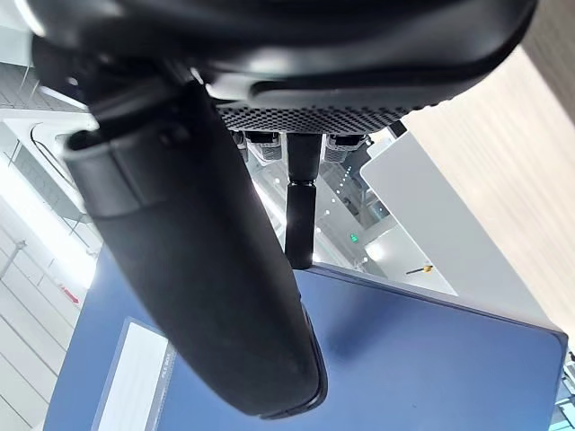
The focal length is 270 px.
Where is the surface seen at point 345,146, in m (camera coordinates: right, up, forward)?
(0.022, 0.031, 0.117)

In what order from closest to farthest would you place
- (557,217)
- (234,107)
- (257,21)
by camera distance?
(257,21)
(234,107)
(557,217)

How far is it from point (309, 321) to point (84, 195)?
0.234 feet

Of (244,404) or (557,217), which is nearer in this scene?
(244,404)

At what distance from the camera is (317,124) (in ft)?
0.24

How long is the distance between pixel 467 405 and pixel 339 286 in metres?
0.06

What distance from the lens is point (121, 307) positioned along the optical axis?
187 millimetres

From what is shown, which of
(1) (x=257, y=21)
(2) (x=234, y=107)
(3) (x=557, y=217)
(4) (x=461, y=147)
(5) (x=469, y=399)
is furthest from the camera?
(4) (x=461, y=147)

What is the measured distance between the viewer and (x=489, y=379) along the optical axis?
3.93 inches

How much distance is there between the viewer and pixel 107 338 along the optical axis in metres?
0.19

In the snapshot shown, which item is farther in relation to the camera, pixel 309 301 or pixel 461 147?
pixel 461 147

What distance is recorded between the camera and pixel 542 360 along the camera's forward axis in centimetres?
9.7

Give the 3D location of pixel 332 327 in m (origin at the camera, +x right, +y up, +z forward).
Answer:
(0.017, -0.048, 0.119)

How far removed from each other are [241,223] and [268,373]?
0.120 feet

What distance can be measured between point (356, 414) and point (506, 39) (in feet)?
0.43

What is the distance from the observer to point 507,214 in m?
0.31

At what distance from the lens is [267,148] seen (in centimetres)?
12.2

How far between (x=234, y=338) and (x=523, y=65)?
0.15 m

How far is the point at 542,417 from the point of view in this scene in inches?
3.77

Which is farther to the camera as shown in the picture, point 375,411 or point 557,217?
point 557,217

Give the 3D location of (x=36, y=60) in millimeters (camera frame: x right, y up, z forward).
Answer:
(-44, 27, 44)

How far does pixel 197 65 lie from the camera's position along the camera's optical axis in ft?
0.15
